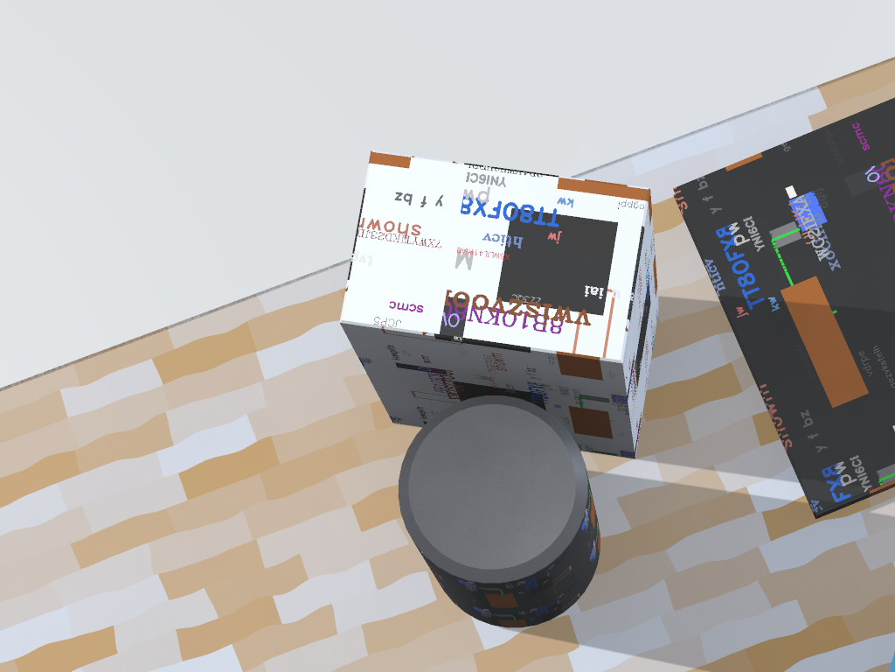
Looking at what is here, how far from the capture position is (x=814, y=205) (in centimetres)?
110.3

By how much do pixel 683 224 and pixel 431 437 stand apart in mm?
186

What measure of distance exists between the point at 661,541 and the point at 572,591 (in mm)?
53

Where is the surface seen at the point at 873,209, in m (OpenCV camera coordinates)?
(0.166, -0.049, 1.100)

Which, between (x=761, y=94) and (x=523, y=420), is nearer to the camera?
(x=523, y=420)

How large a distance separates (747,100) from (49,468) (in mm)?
778

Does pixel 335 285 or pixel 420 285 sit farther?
pixel 335 285

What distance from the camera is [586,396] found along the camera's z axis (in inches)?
39.27

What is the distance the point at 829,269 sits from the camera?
3.597 ft

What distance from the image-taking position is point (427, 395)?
1.04 metres

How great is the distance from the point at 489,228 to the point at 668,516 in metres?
0.19

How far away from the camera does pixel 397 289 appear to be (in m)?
0.95

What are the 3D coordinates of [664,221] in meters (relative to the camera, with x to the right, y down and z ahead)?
(0.086, -0.045, 1.117)

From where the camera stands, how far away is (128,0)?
6.026ft

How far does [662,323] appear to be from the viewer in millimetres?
1107

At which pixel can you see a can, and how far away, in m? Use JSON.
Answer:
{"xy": [502, 510], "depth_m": 0.971}

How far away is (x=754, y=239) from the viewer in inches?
43.38

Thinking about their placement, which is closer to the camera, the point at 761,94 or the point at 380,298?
the point at 380,298
